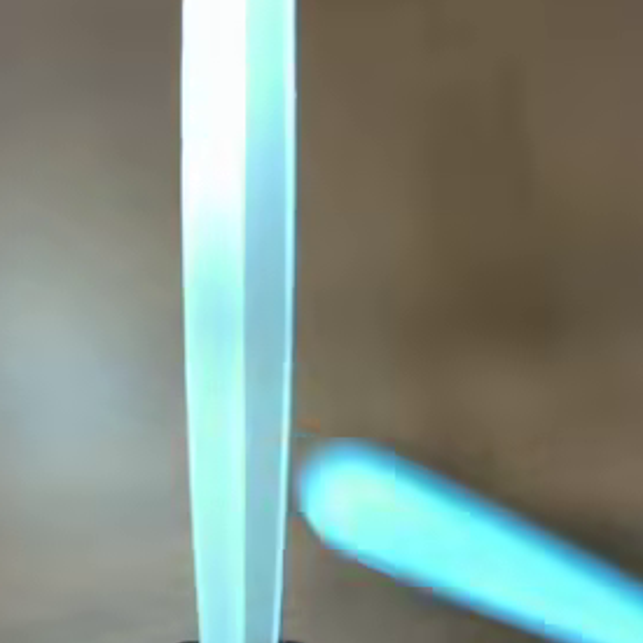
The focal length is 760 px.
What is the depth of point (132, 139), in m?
0.18
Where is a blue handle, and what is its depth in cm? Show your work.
Position in the image: (393, 515)
Edges: (525, 628), (566, 544)
Apparent size = √((566 - 525)² + (628 - 544)²) = 93 px
True size ≈ 2.1 cm
Depth = focal length × true size / apparent size = 760 × 2.1 / 93 = 17.2 cm
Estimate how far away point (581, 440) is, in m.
0.17
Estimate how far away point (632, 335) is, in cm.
16.3
